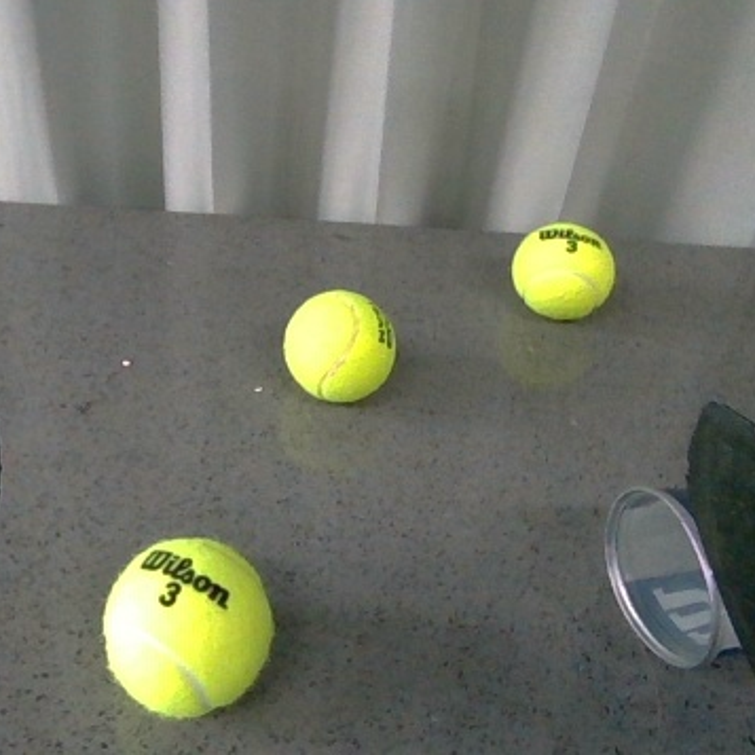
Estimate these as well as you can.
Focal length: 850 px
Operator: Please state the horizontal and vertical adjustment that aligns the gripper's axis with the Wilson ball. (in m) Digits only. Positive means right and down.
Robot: (-0.037, 0.211)
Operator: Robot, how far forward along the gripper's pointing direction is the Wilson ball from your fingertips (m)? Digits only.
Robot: 0.130
